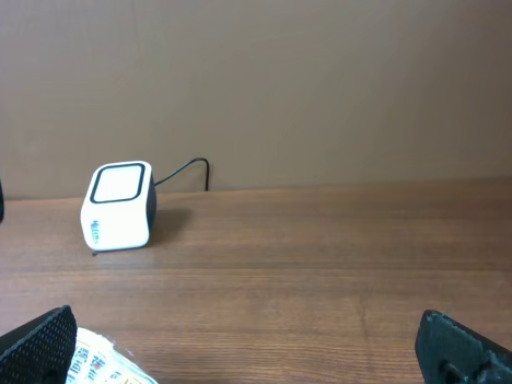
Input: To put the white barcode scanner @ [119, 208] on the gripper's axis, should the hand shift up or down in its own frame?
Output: down
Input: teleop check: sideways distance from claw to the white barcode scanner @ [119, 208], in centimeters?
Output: left 17.1
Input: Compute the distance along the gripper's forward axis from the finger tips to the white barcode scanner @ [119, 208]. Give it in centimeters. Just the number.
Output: 34.9
